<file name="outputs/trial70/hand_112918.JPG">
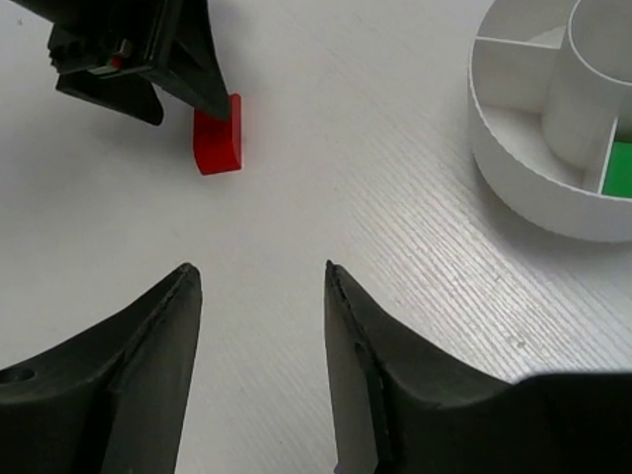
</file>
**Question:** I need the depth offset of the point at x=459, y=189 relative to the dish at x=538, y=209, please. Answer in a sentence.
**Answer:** It's 64mm deeper.

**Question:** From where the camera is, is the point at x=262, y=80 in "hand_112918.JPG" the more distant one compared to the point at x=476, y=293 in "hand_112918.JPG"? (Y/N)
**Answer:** Y.

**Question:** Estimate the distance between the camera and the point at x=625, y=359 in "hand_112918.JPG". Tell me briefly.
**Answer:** Approximately 315mm.

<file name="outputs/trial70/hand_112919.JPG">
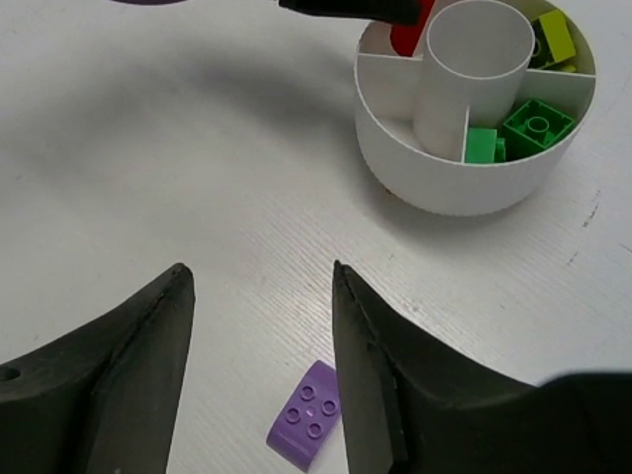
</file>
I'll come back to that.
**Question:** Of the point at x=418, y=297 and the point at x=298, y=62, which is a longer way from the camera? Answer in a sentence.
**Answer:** The point at x=298, y=62 lies farther out.

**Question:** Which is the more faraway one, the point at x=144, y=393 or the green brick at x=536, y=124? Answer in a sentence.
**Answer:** My answer is the green brick at x=536, y=124.

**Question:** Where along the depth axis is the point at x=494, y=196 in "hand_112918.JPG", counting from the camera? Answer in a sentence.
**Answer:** The depth is 360mm.

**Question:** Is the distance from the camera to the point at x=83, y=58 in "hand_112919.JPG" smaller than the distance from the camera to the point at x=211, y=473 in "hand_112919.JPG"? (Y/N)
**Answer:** N.

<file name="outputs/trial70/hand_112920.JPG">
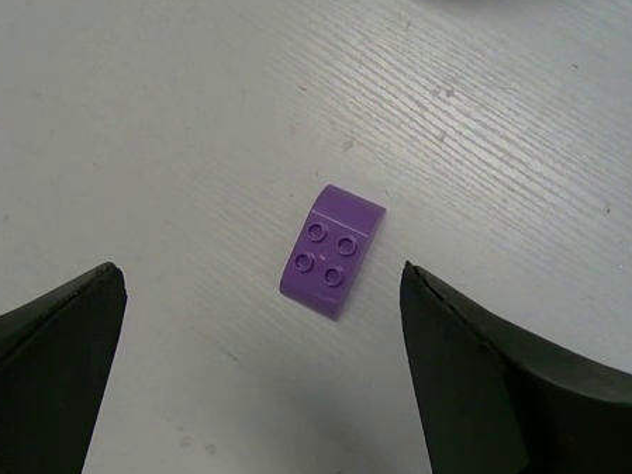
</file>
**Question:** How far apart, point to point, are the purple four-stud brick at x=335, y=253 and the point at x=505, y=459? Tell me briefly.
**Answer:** Roughly 189mm in a straight line.

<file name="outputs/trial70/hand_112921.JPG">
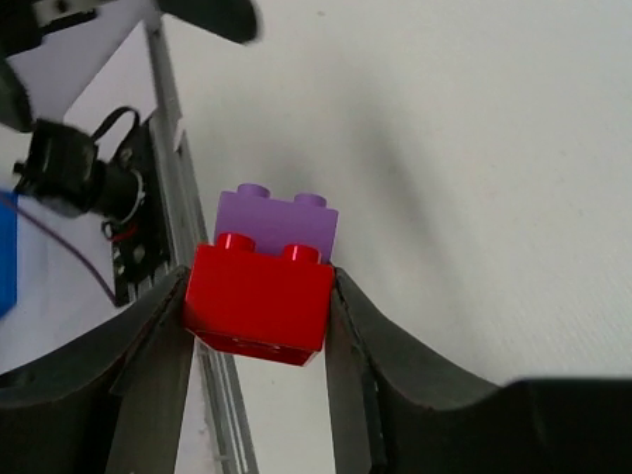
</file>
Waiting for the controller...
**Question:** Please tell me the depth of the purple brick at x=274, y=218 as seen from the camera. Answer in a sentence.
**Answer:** The depth is 145mm.

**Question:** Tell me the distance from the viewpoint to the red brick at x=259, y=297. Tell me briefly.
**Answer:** Close to 124mm.

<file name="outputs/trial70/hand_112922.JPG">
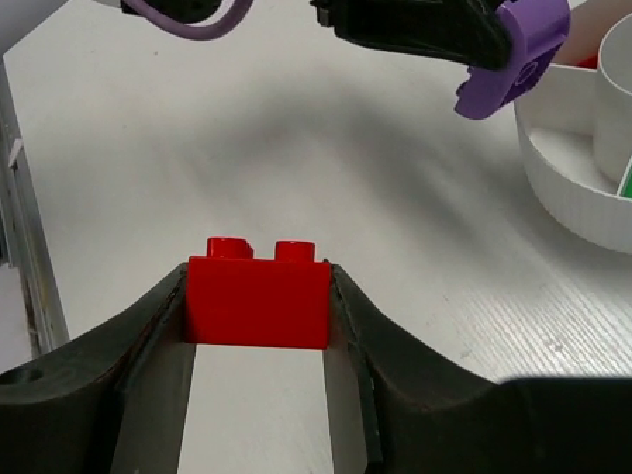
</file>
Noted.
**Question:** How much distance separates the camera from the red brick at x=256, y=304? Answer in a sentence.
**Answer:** It's 122mm away.

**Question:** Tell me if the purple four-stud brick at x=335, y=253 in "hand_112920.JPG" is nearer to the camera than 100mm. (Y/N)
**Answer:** N.

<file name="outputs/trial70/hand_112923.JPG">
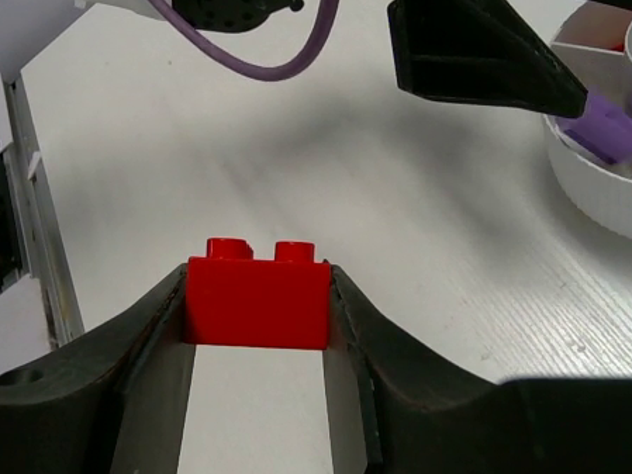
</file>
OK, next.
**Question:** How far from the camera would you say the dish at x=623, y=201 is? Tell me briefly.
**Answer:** Somewhere near 296mm.

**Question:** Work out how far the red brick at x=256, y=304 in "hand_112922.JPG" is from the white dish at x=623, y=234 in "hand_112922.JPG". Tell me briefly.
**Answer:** Just about 267mm.

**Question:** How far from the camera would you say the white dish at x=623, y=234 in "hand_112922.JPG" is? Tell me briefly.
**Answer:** Somewhere near 315mm.

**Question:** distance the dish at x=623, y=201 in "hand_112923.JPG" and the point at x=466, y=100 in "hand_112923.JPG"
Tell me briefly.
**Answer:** Best guess: 102mm.

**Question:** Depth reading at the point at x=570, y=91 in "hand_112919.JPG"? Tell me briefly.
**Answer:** Somewhere near 350mm.

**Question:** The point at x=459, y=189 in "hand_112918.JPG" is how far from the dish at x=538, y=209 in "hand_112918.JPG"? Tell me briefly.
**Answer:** ~71mm

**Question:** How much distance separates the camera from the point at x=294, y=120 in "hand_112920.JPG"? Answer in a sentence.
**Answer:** The depth is 292mm.

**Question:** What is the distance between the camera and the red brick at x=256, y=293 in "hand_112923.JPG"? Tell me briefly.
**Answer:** 124mm, roughly.

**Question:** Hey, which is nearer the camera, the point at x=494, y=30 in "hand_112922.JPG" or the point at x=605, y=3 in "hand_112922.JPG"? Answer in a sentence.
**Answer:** The nearer one is the point at x=494, y=30 in "hand_112922.JPG".

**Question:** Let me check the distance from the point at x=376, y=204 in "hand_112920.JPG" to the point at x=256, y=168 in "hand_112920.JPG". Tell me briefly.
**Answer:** approx 68mm

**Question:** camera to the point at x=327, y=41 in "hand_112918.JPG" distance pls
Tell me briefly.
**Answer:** Estimated at 426mm.

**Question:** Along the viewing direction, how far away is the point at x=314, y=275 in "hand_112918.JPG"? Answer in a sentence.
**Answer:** It's roughly 372mm from the lens.

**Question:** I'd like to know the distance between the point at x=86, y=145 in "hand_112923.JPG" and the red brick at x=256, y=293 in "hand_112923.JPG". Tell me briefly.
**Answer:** Looks like 604mm.

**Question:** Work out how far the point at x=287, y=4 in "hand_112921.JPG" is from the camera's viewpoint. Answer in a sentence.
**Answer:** It's about 562mm away.

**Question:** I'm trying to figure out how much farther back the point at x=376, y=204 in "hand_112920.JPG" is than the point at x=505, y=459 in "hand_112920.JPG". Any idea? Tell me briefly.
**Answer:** About 202mm.

